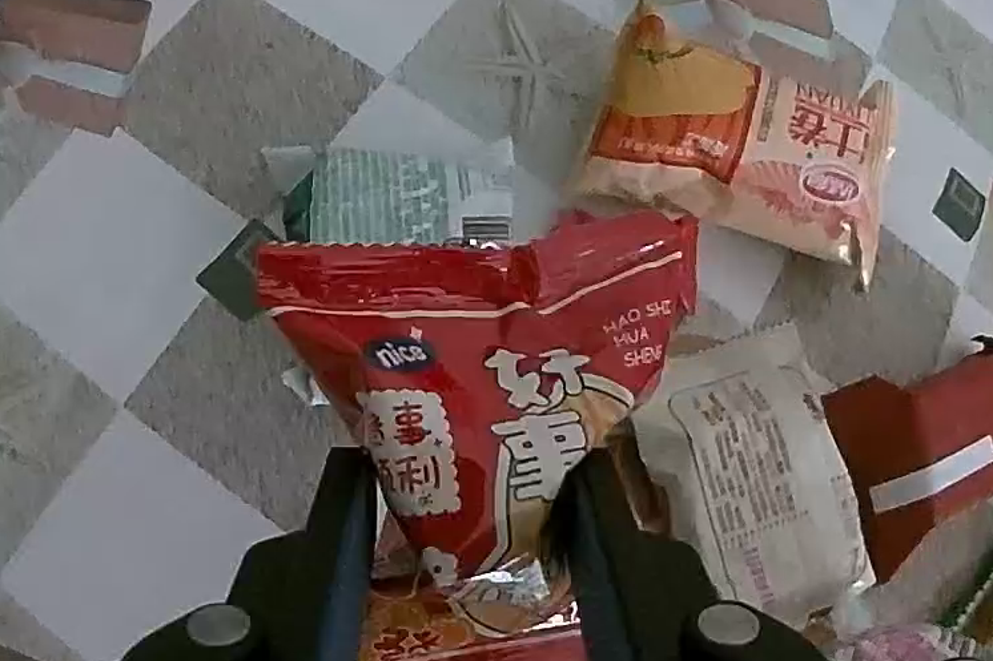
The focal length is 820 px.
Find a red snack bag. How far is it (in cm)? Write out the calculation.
Pixel: (475, 373)
Edge pixels: (475, 249), (505, 584)
Apparent size = √((505 − 475)² + (584 − 249)²) = 336 px
Physical size ≈ 5.2 cm
Depth = focal length × physical size / apparent size = 820 × 5.2 / 336 = 12.7 cm
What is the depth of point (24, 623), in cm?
17.9
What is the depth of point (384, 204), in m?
0.200
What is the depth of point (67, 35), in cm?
23.6
